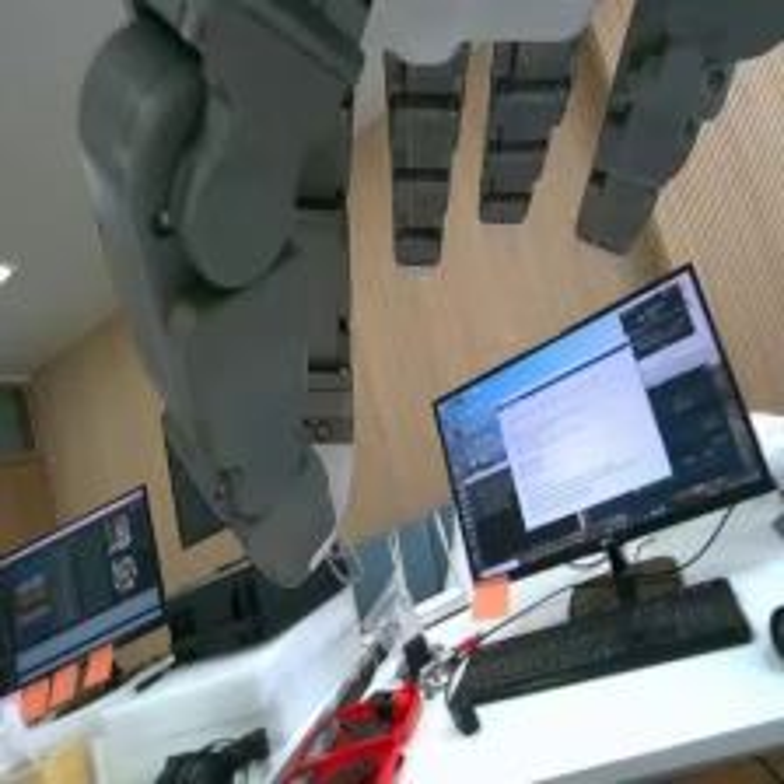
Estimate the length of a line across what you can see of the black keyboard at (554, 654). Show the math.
Real size ≈ 43.6 cm
Edge pixels: (456, 680), (737, 609)
Size in the image = √((737 - 456)² + (680 - 609)²) = 290 px
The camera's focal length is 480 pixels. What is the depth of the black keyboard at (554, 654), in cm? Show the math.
Depth = focal length · real size / size in the image = 480 · 43.6 / 290 = 72.2 cm
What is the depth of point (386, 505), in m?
2.972
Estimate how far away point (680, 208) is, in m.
2.193
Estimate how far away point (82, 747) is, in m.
1.156
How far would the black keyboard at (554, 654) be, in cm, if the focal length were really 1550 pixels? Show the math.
Depth = focal length · real size / size in the image = 1550 · 43.6 / 290 = 233.0 cm
